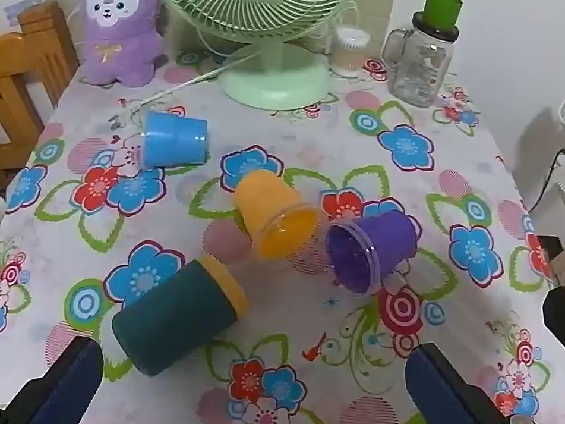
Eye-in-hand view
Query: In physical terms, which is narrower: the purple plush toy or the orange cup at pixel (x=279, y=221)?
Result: The orange cup
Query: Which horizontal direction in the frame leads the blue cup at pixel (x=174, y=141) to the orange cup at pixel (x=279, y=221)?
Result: Right
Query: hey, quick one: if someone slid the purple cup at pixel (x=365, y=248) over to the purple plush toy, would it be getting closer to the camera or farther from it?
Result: Farther
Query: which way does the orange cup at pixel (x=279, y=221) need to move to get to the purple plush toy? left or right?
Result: Left
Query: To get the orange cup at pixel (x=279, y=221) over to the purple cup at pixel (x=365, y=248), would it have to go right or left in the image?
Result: Right
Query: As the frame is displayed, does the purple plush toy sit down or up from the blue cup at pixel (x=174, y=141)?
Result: Up
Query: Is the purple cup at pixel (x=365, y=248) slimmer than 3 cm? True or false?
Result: False
